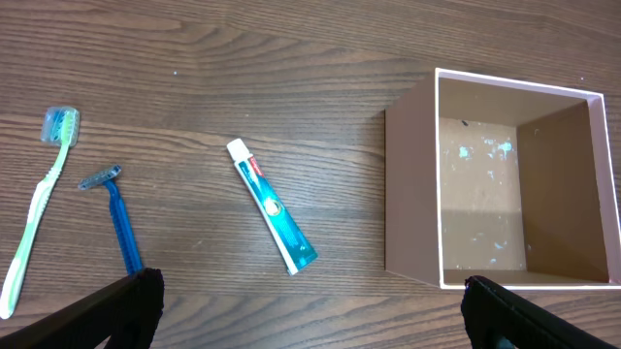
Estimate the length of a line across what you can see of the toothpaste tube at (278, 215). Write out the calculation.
Physical size: about 14.2 cm
Edges: (239, 138), (304, 265)
Apparent size = sqrt((304 - 239)^2 + (265 - 138)^2) = 143 px
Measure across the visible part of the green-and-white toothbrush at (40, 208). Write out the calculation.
Physical size: about 17.6 cm
Edges: (16, 304), (66, 107)
Apparent size = sqrt((66 - 16)^2 + (304 - 107)^2) = 203 px
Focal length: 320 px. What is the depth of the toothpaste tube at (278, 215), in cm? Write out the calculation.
Distance = focal length * physical size / apparent size = 320 * 14.2 / 143 = 31.8 cm
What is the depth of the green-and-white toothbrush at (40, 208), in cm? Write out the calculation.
Distance = focal length * physical size / apparent size = 320 * 17.6 / 203 = 27.7 cm
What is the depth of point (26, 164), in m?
0.285
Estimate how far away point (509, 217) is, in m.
0.382
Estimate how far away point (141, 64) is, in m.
0.321
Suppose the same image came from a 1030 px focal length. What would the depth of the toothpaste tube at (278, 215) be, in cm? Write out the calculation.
Distance = focal length * physical size / apparent size = 1030 * 14.2 / 143 = 102.3 cm
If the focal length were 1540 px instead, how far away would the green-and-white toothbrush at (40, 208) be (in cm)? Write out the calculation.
Distance = focal length * physical size / apparent size = 1540 * 17.6 / 203 = 133.5 cm
